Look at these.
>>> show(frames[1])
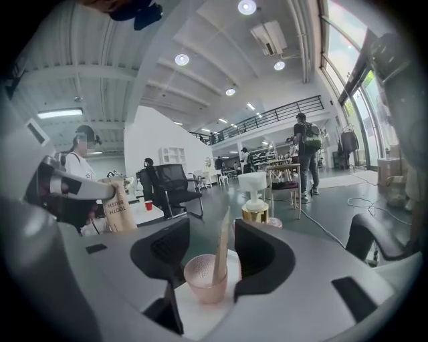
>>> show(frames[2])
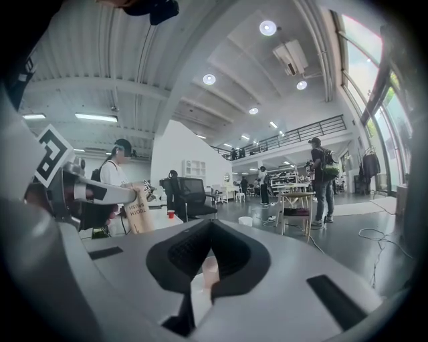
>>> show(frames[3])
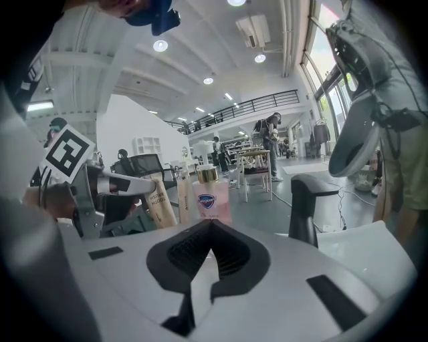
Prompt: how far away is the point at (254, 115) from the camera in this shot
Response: It's 4.67 meters away.

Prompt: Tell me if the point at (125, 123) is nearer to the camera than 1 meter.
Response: no

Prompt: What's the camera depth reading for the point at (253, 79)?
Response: 4.28 meters, roughly.

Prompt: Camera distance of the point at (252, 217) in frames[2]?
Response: It's about 2.27 meters away.

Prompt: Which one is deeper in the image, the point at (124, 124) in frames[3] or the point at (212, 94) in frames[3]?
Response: Farther: the point at (212, 94) in frames[3]

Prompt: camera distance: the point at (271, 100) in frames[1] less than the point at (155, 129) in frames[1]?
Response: no

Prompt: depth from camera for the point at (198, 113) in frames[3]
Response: Somewhere near 6.82 meters.

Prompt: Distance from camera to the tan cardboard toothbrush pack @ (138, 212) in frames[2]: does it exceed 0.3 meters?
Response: no

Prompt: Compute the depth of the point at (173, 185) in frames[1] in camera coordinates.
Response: It's about 1.66 meters away.

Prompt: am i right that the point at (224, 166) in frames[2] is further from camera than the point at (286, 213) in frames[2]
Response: yes

